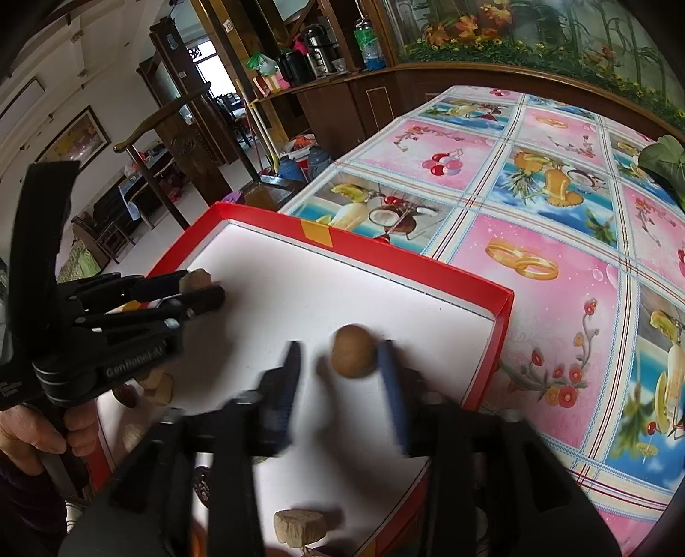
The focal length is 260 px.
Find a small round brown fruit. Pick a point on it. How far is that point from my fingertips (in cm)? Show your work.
Where the fingertips would meet: pixel (341, 355), depth ≈ 12.9 cm
Small round brown fruit: pixel (353, 354), depth ≈ 11.4 cm
Ahead = object depth - fingertip depth = 11.4 - 12.9 = -1.5 cm
Right of the fingertips ≈ 0.5 cm
Down from the fingertips ≈ -0.4 cm
Total distance = √(ahead² + right² + down²) = √((-1.5)² + 0.5² + (-0.4)²) = 1.6 cm
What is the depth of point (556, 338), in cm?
10.5
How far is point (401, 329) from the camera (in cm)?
13.5
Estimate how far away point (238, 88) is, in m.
1.477
